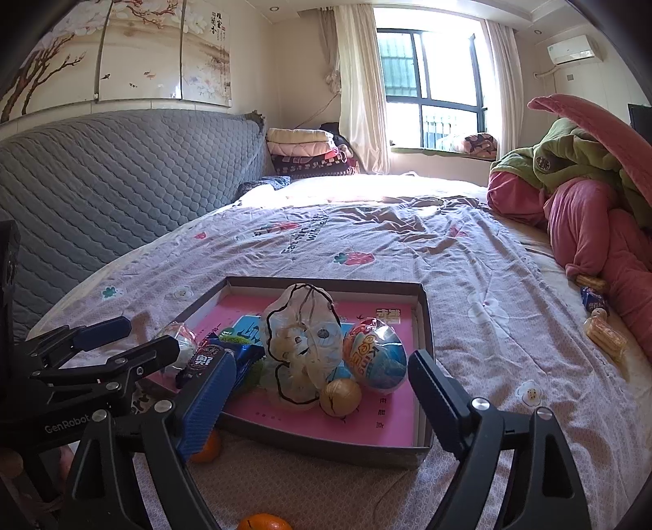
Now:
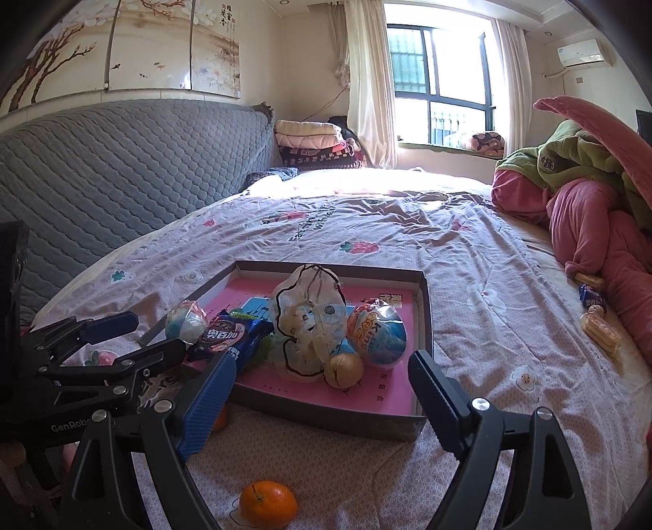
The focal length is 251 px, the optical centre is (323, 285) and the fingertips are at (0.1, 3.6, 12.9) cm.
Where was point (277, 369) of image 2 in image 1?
[270, 396]
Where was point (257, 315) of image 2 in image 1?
[249, 336]
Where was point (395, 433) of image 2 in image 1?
[397, 463]
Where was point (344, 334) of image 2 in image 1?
[339, 356]
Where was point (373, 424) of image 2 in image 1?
[373, 454]
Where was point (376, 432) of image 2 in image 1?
[376, 462]
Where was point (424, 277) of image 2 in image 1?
[422, 289]
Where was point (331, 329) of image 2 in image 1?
[325, 352]
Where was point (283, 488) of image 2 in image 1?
[280, 522]
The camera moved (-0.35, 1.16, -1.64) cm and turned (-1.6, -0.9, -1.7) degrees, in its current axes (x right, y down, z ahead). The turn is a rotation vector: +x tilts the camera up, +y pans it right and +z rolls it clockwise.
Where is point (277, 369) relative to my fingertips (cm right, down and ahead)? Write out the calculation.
In image 1: (270, 396)
Lens distortion: too large to triangulate
Depth ~ 21.4 cm
Right of the camera ~ -4.1 cm
Down from the camera ~ 7.6 cm
Offset = (right, down, depth) - fingertips = (-4.1, 7.6, 21.4) - (0.1, 3.6, 12.9) = (-4.2, 4.0, 8.5) cm
Is that point where the fingertips would close? no
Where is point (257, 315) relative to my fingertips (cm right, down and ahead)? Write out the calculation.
In image 1: (249, 336)
Lens distortion: too large to triangulate
Depth ~ 31.3 cm
Right of the camera ~ -8.4 cm
Down from the camera ~ 3.9 cm
Offset = (right, down, depth) - fingertips = (-8.4, 3.9, 31.3) - (0.1, 3.6, 12.9) = (-8.5, 0.3, 18.4) cm
Is that point where the fingertips would close? no
